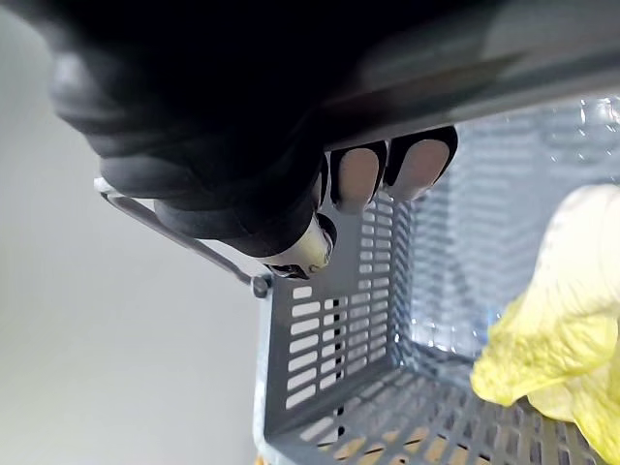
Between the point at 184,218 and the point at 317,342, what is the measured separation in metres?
0.213

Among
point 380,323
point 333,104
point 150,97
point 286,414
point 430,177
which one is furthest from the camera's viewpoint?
point 380,323

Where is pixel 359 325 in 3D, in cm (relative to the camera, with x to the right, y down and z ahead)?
(6.1, 8.8, 30.7)

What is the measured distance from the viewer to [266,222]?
0.238 ft

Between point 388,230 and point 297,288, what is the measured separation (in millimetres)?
141

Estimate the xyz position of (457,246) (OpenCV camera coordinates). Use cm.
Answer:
(16.5, 0.4, 31.0)

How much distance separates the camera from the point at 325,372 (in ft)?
0.876

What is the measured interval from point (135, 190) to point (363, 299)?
27.7cm

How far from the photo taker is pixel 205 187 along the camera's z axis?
0.060 metres

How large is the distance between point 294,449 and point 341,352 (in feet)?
0.304

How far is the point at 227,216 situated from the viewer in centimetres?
7.0

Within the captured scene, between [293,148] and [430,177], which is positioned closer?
[293,148]

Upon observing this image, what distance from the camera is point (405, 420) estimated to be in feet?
0.802

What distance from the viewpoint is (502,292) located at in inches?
11.22

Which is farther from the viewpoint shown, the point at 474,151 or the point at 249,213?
the point at 474,151

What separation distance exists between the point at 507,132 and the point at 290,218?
0.287 meters

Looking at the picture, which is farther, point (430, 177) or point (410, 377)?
point (410, 377)

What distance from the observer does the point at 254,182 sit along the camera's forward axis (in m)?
0.061

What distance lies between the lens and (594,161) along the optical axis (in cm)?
23.7

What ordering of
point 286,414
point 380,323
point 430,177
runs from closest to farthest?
point 430,177 → point 286,414 → point 380,323

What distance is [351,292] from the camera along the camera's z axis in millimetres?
298

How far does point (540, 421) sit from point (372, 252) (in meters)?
0.192

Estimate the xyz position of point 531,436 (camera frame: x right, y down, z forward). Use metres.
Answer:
(0.169, 0.144, 0.212)
